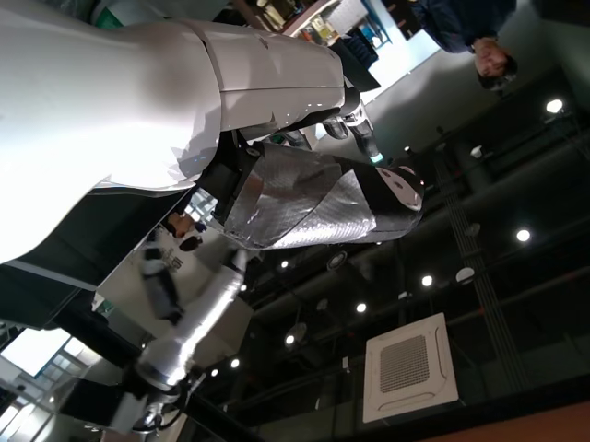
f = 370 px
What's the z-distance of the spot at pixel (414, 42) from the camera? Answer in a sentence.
The distance between the lens and the spot at pixel (414, 42) is 614.0 centimeters.
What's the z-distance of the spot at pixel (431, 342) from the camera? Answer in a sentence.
The distance between the lens and the spot at pixel (431, 342) is 342.8 centimeters.
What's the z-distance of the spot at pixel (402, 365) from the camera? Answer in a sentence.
The distance between the lens and the spot at pixel (402, 365) is 346.1 centimeters.
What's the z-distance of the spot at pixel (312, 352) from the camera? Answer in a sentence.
The distance between the lens and the spot at pixel (312, 352) is 509.0 centimeters.
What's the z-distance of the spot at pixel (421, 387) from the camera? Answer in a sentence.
The distance between the lens and the spot at pixel (421, 387) is 315.2 centimeters.
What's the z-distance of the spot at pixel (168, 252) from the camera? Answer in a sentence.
The distance between the lens and the spot at pixel (168, 252) is 672.3 centimeters.
